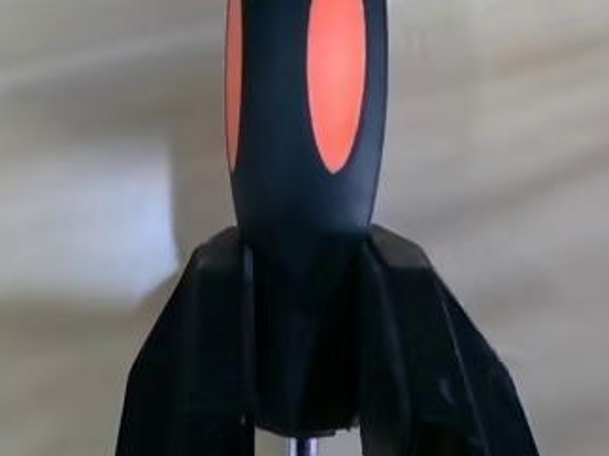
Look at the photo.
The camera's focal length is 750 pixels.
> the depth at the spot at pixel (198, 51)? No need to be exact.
It's roughly 7 inches from the lens.
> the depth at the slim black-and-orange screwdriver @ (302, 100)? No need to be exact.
It's roughly 4 inches from the lens.
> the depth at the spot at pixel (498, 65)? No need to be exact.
It's roughly 7 inches from the lens.
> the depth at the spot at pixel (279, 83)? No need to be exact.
It's roughly 4 inches from the lens.
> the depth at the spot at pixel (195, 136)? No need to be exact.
It's roughly 6 inches from the lens.
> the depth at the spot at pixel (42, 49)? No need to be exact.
It's roughly 6 inches from the lens.
